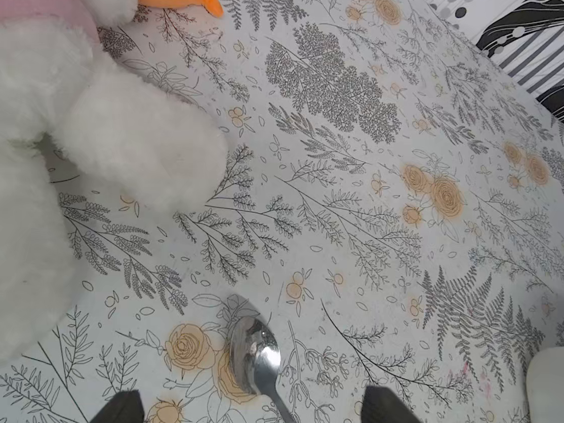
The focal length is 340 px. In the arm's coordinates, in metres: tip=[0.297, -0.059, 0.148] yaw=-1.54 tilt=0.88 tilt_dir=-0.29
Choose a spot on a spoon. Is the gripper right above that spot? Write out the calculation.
Spoon: at (253, 347)
Spot straight below the gripper: (169, 369)
Offset right in the image ~ 0.049 m
Offset up in the image ~ 0.012 m
Image right, in the arm's axes = (cos(yaw), sin(yaw)) = (cos(-1.54), sin(-1.54)) = (0.031, -1.000)
Image up, in the arm's axes = (-sin(yaw), cos(yaw)) = (1.000, 0.031)
Move = offset right * image right + offset up * image up = 0.049 * (0.031, -1.000) + 0.012 * (1.000, 0.031) = (0.014, -0.049) m
Goal = tip + move = (0.297, -0.059) + (0.014, -0.049) = (0.311, -0.108) m
Length of the move = sqrt(0.014**2 + (-0.049)**2) = 0.051 m
Lined up (within 0.02 m)? 0.051 >= 0.02, so no
